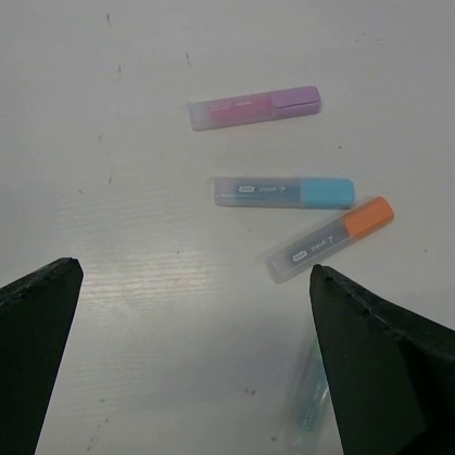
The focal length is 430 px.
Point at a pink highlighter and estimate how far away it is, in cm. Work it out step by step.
Position in the image: (273, 105)
Opposite edges: (191, 117), (319, 98)
Size in pixels = √((319 - 191)² + (117 - 98)²) = 129 px
Physical size ≈ 11.5 cm
Distance from the camera = focal length · physical size / size in pixels = 430 · 11.5 / 129 = 38.3 cm
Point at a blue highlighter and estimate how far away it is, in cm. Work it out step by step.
Position in the image: (244, 192)
Opposite edges: (214, 192), (354, 194)
Size in pixels = √((354 - 214)² + (194 - 192)²) = 140 px
Physical size ≈ 11.8 cm
Distance from the camera = focal length · physical size / size in pixels = 430 · 11.8 / 140 = 36.2 cm
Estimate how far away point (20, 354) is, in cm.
10.6
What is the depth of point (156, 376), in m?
0.34
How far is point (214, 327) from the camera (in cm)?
34.8
